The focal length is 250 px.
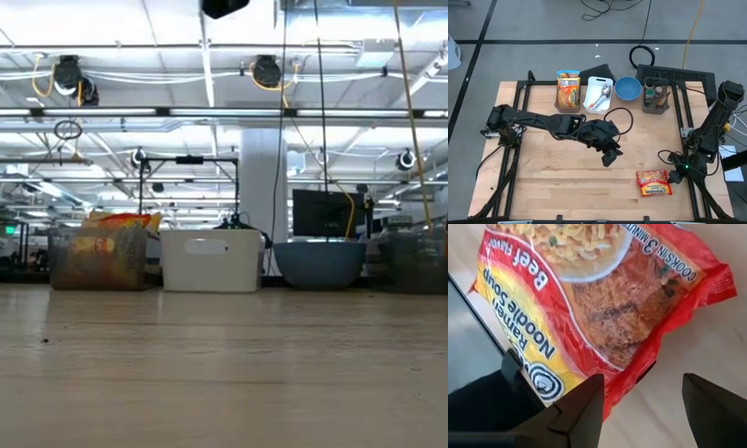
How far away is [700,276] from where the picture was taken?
9.2 cm

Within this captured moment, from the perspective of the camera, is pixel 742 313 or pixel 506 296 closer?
pixel 742 313

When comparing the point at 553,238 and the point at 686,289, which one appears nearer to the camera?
the point at 686,289

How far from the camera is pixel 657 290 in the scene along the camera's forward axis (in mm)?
104

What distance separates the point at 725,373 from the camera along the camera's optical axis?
96 mm

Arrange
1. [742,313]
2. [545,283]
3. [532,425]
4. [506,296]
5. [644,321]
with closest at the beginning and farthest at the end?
[532,425] → [742,313] → [644,321] → [545,283] → [506,296]

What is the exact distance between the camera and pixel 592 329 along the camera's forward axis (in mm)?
126

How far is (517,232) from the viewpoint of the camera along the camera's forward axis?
14.2cm

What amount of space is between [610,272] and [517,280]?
0.063 metres

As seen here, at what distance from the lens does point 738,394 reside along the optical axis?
0.308ft

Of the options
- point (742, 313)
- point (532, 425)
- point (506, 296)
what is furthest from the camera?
point (506, 296)

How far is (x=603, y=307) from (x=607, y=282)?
12 mm

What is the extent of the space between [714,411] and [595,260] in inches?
3.29

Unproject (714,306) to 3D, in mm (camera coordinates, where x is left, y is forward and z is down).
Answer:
(-46, 93, -12)

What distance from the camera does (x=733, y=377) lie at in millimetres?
94

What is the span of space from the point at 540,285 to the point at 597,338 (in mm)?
45

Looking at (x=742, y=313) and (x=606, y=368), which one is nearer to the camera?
(x=742, y=313)

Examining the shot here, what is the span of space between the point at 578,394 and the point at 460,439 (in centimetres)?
4.8

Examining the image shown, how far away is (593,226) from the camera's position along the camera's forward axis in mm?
115

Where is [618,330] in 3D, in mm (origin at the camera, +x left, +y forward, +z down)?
(-10, 118, -3)

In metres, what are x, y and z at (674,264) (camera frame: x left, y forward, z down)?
(-0.031, 0.097, -0.029)

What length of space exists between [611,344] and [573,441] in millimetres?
65

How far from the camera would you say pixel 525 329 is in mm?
155
